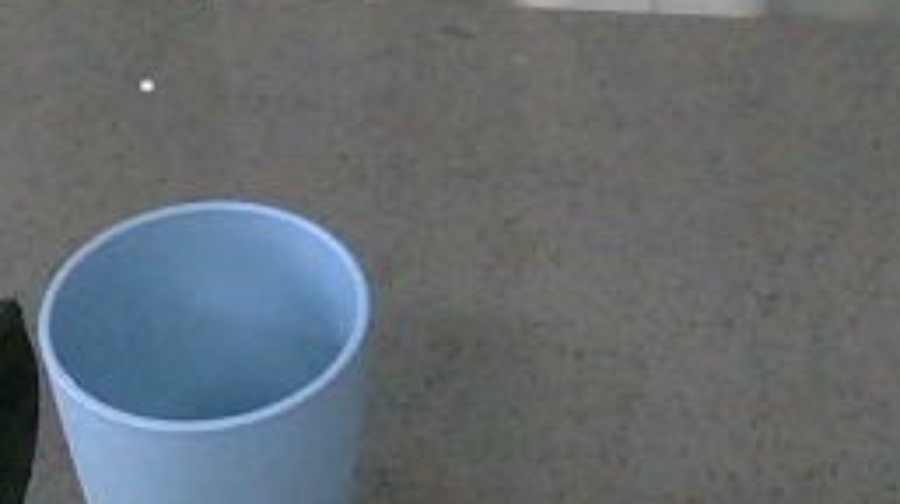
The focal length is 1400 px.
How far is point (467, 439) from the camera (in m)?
0.446
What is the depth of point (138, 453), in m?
0.311
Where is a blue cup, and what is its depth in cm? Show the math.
Location: (204, 463)
Edges: (74, 471), (365, 382)
Size in the image = sqrt((365 - 74)**2 + (471 - 382)**2) = 304 px
Actual size ~ 7.2 cm
Distance = focal length * actual size / size in the image = 1400 * 7.2 / 304 = 33.2 cm
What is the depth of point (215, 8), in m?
0.683
